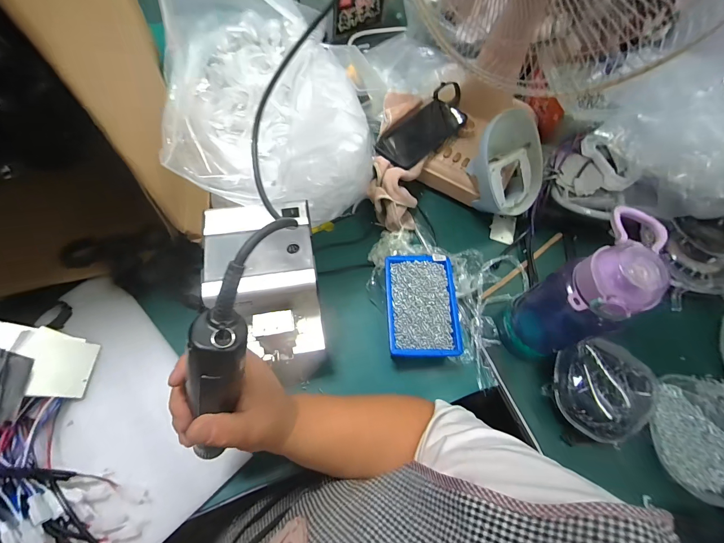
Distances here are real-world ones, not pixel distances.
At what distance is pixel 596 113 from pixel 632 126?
0.06 meters

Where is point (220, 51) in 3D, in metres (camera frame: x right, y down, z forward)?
(-0.184, -0.285, 0.425)

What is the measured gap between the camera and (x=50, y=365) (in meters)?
0.42

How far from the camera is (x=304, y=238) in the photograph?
38.7cm

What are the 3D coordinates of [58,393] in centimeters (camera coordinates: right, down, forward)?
(-37.9, 15.3, 41.0)

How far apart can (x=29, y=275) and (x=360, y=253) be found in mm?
533

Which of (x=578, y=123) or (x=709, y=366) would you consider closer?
(x=709, y=366)

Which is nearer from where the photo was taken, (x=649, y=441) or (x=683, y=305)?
(x=649, y=441)

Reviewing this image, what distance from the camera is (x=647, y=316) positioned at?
512mm

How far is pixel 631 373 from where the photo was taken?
432 millimetres

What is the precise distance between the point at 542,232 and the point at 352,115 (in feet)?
1.36

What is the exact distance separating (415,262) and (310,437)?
0.901ft

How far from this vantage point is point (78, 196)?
0.60 meters

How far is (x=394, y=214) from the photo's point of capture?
512mm

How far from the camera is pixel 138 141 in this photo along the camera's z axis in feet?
1.21

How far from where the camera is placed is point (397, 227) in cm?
52.1

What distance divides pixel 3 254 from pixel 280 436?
0.56 m

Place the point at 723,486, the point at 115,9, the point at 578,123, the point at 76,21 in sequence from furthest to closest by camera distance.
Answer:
the point at 578,123, the point at 723,486, the point at 115,9, the point at 76,21

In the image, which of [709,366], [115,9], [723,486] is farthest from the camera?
[709,366]

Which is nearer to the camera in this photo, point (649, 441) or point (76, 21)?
point (76, 21)

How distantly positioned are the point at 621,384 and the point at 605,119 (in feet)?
1.48

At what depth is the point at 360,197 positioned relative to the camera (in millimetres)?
560

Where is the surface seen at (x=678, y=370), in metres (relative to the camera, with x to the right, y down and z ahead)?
(0.476, 0.149, 0.493)
